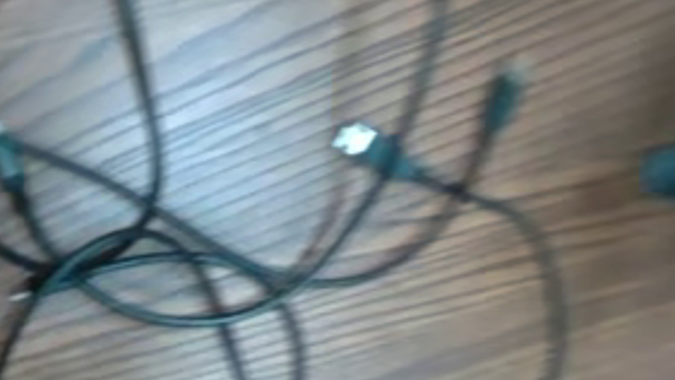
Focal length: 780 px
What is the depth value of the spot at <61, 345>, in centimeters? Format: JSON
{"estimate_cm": 34.2}
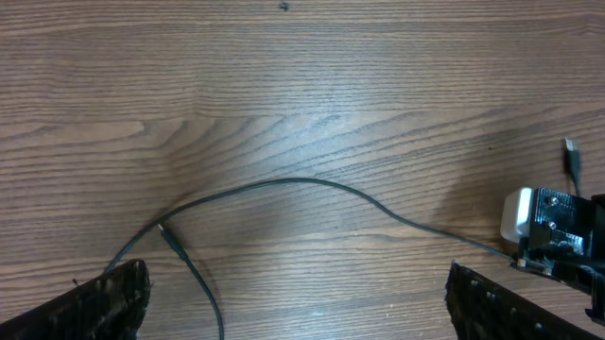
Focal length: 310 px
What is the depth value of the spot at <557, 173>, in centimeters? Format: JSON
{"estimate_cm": 34.8}
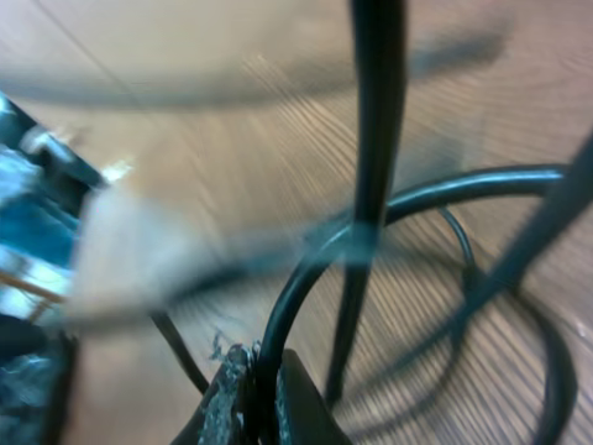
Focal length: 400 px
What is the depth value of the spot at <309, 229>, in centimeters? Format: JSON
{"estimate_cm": 32.9}
